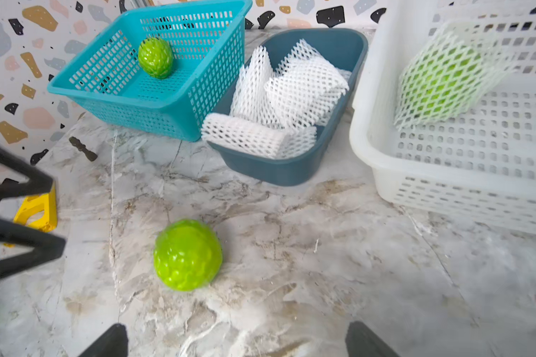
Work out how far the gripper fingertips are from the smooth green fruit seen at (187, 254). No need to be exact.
Around 0.15m
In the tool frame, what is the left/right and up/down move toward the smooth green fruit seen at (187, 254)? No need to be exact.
Left: 0.05m / down: 0.07m
